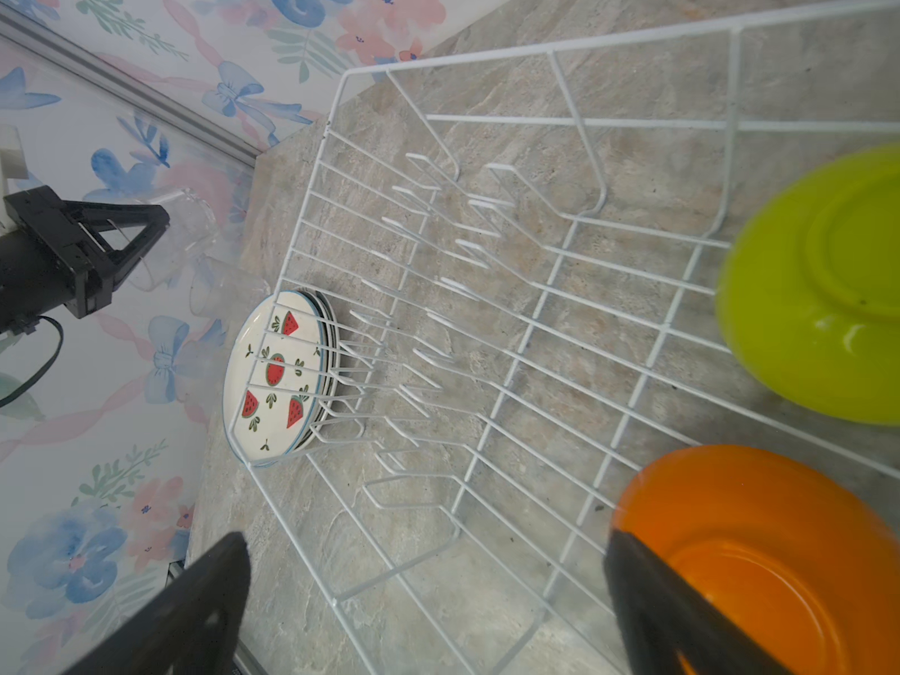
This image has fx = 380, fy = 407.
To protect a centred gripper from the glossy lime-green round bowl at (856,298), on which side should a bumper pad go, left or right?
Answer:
Right
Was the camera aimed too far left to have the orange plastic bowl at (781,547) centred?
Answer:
Yes
